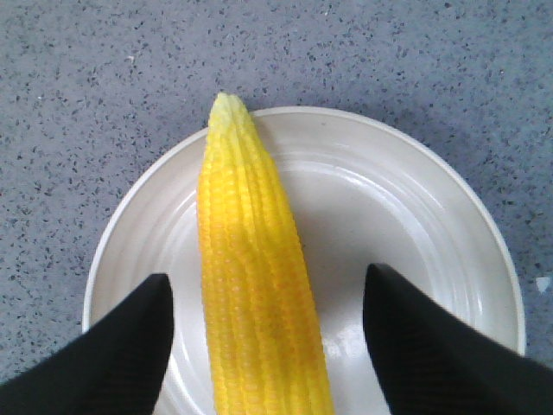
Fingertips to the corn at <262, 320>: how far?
5 centimeters
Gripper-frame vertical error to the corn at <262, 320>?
down 4 centimeters
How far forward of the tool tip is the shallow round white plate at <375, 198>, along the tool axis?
10 centimeters
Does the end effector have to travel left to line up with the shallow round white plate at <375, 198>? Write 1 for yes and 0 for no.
0
